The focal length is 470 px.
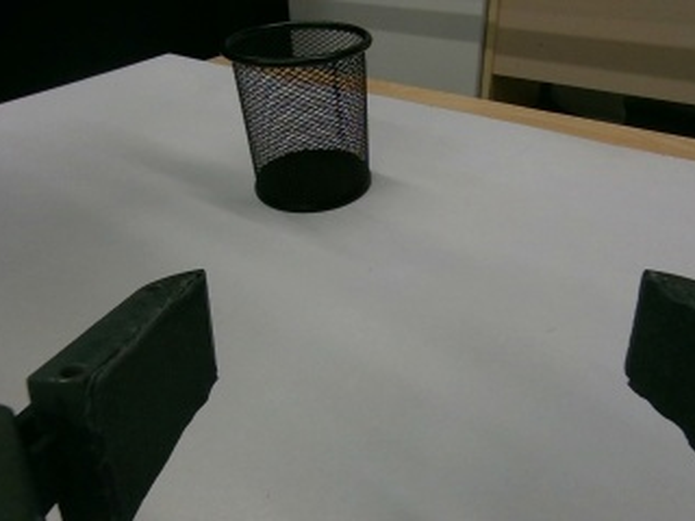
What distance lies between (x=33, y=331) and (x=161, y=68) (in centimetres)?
46.8

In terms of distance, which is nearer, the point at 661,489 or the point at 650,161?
the point at 661,489

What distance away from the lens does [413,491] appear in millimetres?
165

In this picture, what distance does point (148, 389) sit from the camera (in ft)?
0.244

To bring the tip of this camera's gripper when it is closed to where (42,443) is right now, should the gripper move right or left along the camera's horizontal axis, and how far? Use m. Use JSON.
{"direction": "left", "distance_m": 0.055}

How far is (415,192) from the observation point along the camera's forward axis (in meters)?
0.327

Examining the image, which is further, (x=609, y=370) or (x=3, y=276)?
(x=3, y=276)

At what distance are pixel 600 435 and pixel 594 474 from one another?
17mm

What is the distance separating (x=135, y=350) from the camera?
0.071 meters

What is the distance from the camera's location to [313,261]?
0.274 m

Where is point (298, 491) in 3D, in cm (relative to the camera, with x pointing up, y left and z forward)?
(-8.2, 1.7, 16.9)

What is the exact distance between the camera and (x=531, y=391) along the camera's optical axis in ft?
0.633

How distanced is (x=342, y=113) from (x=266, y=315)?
12.9cm

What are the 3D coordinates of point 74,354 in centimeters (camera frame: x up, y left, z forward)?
(-1.3, 3.8, 6.8)

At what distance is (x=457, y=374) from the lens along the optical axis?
203 mm

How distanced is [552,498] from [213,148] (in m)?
0.353

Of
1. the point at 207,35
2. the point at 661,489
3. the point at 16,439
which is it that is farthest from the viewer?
the point at 207,35

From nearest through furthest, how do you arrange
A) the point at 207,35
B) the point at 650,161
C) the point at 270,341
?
the point at 270,341
the point at 650,161
the point at 207,35

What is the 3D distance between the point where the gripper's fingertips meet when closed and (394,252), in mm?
163

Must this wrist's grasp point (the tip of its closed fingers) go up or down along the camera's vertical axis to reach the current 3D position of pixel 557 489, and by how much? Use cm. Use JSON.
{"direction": "down", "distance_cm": 7.4}

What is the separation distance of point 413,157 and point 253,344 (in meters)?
0.210

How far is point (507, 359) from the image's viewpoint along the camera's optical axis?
0.207m

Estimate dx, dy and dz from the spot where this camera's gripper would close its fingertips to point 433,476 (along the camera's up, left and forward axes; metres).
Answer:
(-0.072, -0.015, 0.057)

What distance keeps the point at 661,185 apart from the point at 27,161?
493mm

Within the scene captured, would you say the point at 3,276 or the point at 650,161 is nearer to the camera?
the point at 3,276

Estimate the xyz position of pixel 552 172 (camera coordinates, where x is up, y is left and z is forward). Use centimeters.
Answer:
(6.5, -15.1, 33.6)

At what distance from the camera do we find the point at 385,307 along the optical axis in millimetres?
239
